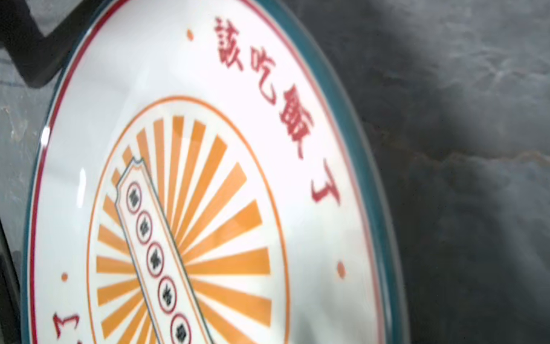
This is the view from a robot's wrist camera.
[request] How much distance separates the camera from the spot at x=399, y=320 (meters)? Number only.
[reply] 0.072
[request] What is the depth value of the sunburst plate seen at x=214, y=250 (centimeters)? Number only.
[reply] 12.9
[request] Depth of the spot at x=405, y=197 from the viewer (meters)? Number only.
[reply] 0.099
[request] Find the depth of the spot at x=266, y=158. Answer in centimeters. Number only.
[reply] 11.1
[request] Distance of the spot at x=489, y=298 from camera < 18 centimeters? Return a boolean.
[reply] true
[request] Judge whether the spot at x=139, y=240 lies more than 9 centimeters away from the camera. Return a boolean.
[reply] true
